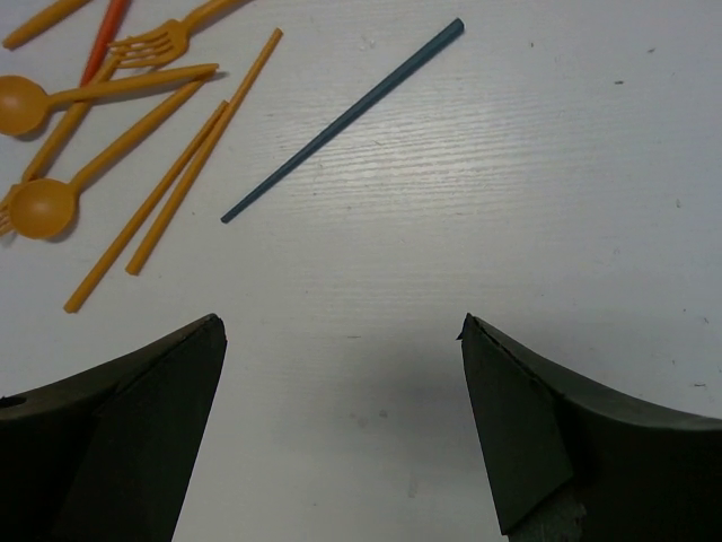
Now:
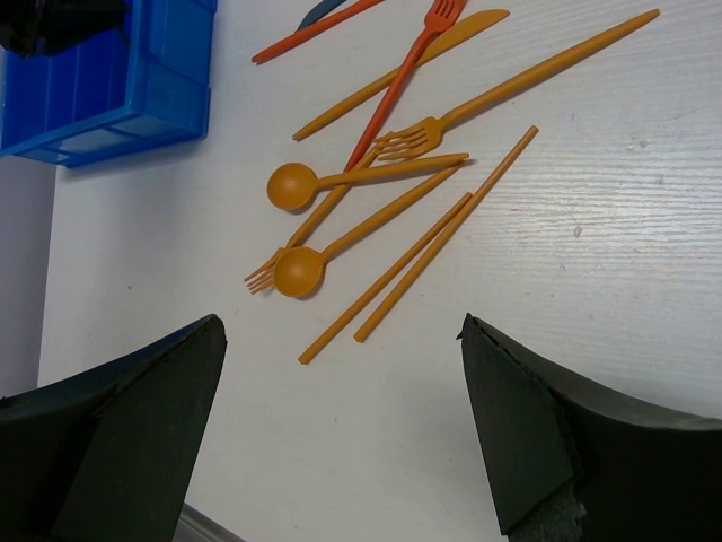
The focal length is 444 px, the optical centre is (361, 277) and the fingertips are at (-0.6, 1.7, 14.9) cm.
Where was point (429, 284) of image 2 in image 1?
[198, 201]
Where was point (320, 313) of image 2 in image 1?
[81, 252]
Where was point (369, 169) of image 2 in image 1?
[110, 83]
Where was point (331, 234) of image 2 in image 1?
[77, 160]
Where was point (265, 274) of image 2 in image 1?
[1, 219]
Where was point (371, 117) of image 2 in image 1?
[102, 20]
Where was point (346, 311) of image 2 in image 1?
[112, 244]
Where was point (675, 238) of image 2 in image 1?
[406, 130]
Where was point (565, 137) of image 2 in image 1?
[307, 39]
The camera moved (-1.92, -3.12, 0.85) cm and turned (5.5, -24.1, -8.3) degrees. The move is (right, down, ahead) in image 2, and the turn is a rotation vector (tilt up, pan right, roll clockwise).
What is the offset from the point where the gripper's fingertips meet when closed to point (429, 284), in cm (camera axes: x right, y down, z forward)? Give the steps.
Same point in image 1: (198, 201)
Lens distortion: small
With the camera's turn undone = (198, 201) rotated by (-5.5, 24.1, 8.3) degrees = (401, 240)
Disparity in y = 240 - 284 = -44 px
Pixels from centre = 240 - 277 = -37 px
Depth = (focal length * move down - pixels from centre * move ahead) / disparity = (444 * (-3.12) - (-37) * 0.85) / (-44) = (-1385.28 - (-31.45)) / (-44) = -1353.83 / (-44) = 30.8 cm
Right of the camera = (x - centre x) * depth / focal length = (429 - 361) * 30.8 / 444 = 4.7 cm
Down from the camera = (y - centre y) * depth / focal length = (284 - 277) * 30.8 / 444 = 0.5 cm
Offset = (right, down, depth) - fingertips = (4.7, 0.5, 30.8) - (-0.6, 1.7, 14.9) = (5.3, -1.2, 15.9) cm
Between the fingers? no
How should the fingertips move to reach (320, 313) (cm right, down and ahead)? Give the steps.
Same point in image 1: (81, 252)
Lens distortion: small
With the camera's turn undone = (81, 252) rotated by (-5.5, 24.1, 8.3) degrees = (300, 274)
Disparity in y = 274 - 313 = -39 px
Pixels from centre = 274 - 277 = -3 px
Depth = (focal length * move down - pixels from centre * move ahead) / disparity = (444 * (-3.12) - (-3) * 0.85) / (-39) = (-1385.28 - (-2.55)) / (-39) = -1382.73 / (-39) = 35.5 cm
Right of the camera = (x - centre x) * depth / focal length = (320 - 361) * 35.5 / 444 = -3.3 cm
Down from the camera = (y - centre y) * depth / focal length = (313 - 277) * 35.5 / 444 = 2.9 cm
Offset = (right, down, depth) - fingertips = (-3.3, 2.9, 35.5) - (-0.6, 1.7, 14.9) = (-2.7, 1.2, 20.6) cm
Between the fingers? no
